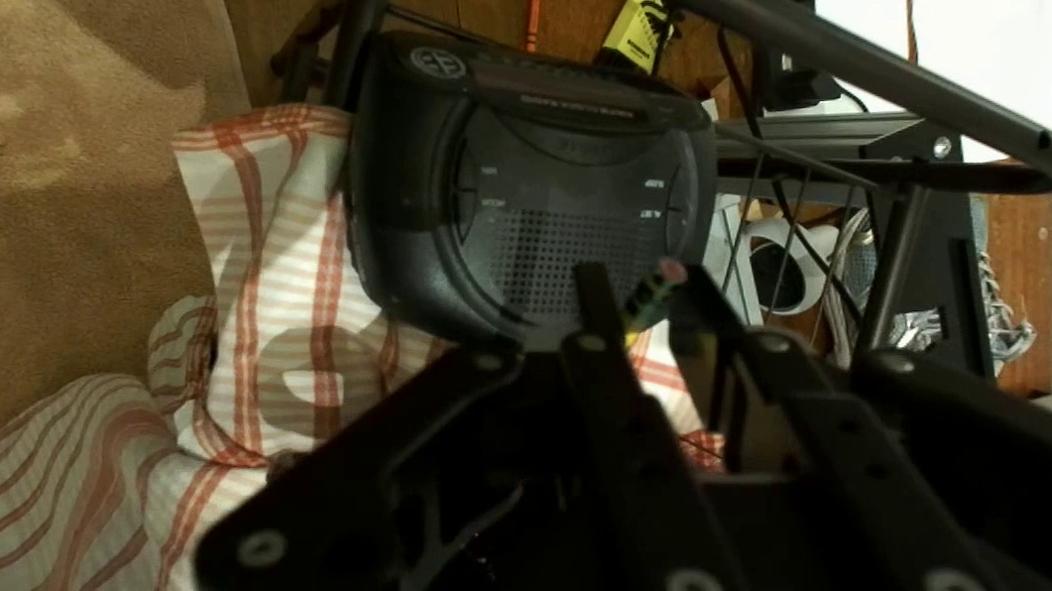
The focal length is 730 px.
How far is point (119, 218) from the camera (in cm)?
51.1
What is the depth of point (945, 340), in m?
0.489
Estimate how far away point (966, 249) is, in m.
0.482
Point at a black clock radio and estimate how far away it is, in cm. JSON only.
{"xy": [530, 158], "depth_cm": 23.3}
